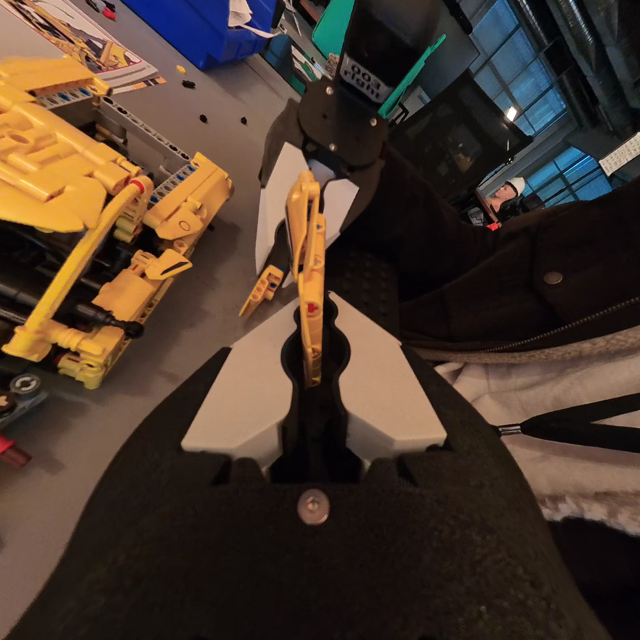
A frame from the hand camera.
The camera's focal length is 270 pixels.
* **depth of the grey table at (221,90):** 36.6cm.
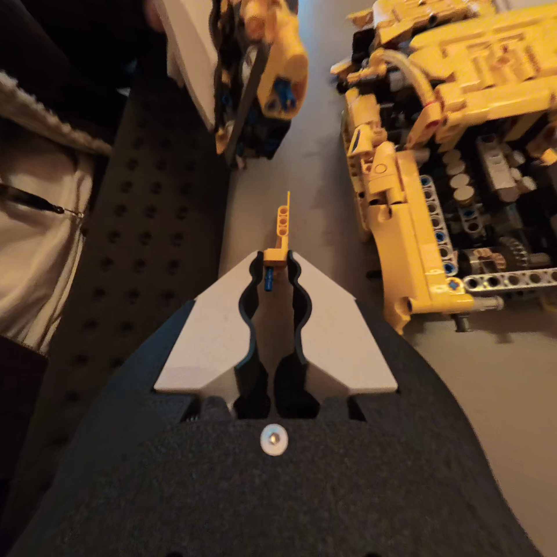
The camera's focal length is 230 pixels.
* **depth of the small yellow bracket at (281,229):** 15.0cm.
